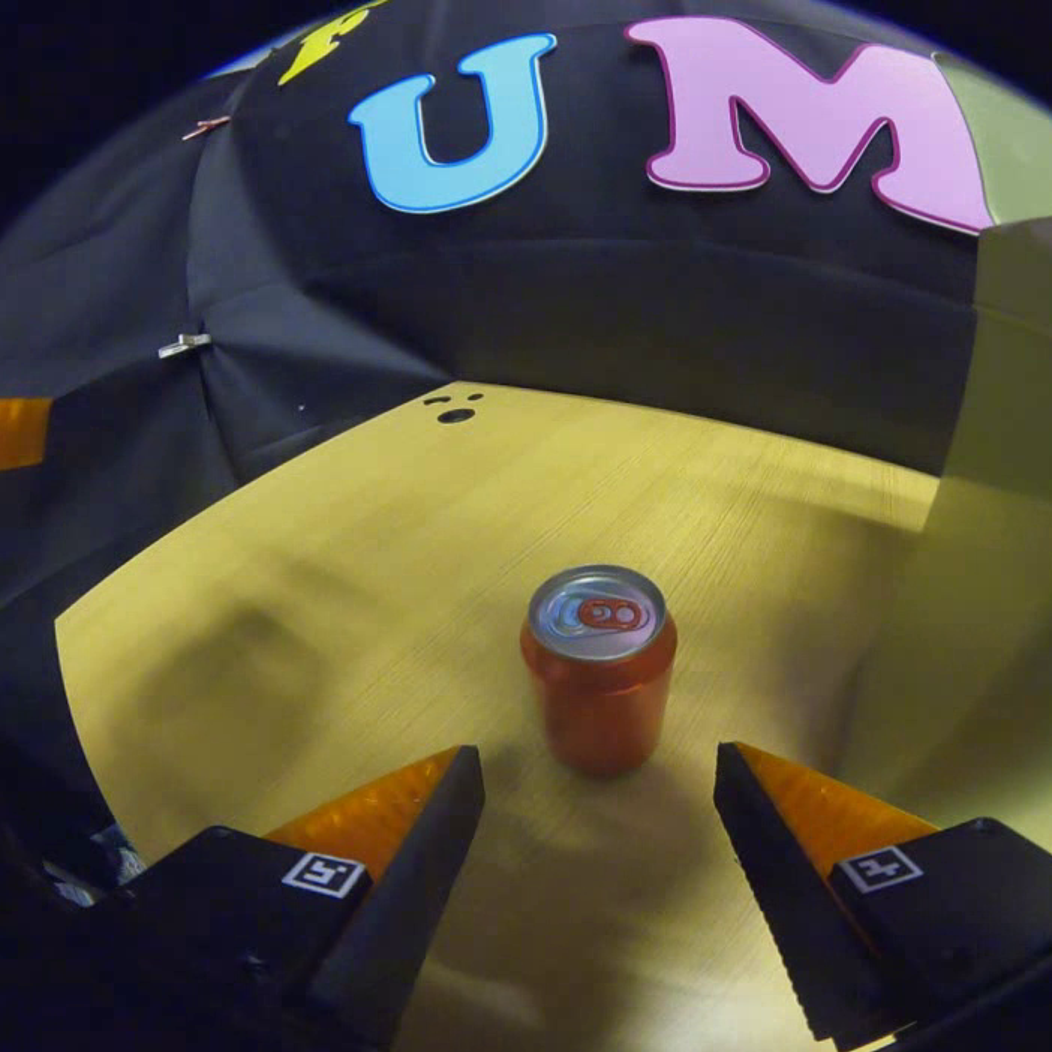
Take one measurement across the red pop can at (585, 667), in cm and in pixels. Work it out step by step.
Actual span ≈ 5.5 cm
Opposite edges: (523, 655), (667, 684)
Span in pixels = √((667 - 523)² + (684 - 655)²) = 147 px
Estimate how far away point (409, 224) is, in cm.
44.9
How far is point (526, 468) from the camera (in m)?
0.486
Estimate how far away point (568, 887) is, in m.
0.172
